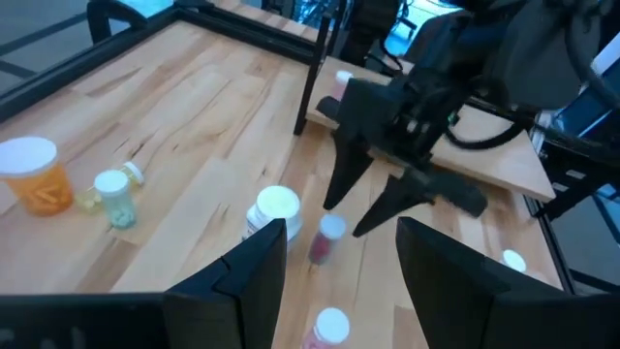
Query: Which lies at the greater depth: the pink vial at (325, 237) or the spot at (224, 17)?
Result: the spot at (224, 17)
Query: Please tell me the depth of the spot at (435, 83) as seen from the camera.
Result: 25.5 cm
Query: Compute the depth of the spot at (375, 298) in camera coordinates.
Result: 33.3 cm
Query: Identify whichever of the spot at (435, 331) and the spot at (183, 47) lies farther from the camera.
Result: the spot at (183, 47)
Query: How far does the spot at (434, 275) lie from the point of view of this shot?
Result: 7.9 cm
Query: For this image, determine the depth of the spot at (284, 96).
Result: 54.4 cm
